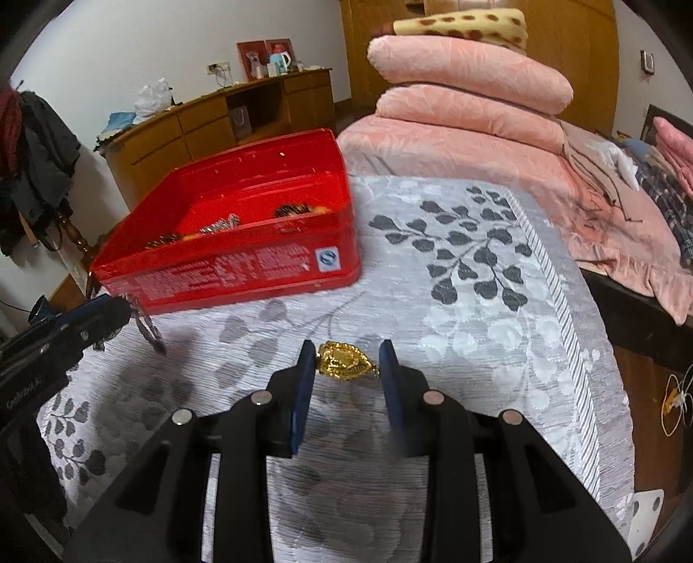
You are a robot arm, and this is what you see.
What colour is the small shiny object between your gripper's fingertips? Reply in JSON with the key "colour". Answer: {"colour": "gold"}
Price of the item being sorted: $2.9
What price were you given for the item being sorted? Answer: $2.9
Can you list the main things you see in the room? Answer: Gripper, plastic bin, table, bed, folded bedding, desk, hanging clothes
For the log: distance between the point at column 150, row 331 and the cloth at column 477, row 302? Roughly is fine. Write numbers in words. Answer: nine inches
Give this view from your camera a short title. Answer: Gripper at Work in a Bedroom
